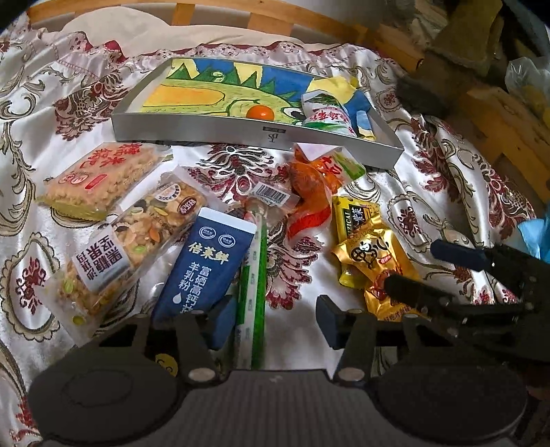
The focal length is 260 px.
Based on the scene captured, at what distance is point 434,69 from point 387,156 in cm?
23.9

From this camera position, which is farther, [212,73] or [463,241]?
[212,73]

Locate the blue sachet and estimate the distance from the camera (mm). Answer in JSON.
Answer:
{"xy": [202, 265], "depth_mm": 160}

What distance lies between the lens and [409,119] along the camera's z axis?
374 mm

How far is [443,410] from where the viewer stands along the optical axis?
3.8 centimetres

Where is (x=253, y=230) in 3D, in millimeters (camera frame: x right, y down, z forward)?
(-18, -6, 190)

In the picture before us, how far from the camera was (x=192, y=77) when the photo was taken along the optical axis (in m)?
0.37

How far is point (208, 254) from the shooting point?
16.6cm

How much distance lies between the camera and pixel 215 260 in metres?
0.17

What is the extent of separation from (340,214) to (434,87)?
0.34 metres

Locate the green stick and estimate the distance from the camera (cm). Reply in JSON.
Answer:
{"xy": [253, 292], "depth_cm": 16.1}

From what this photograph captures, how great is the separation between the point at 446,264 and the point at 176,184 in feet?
0.90

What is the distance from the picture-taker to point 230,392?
0.173ft

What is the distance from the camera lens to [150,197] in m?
0.16

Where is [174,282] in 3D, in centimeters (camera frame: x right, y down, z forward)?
(-6.4, 2.7, 14.8)

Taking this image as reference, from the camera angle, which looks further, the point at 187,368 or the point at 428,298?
the point at 428,298

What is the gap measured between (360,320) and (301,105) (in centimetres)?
37.6

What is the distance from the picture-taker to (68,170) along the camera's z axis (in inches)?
6.32

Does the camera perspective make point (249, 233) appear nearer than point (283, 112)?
Yes
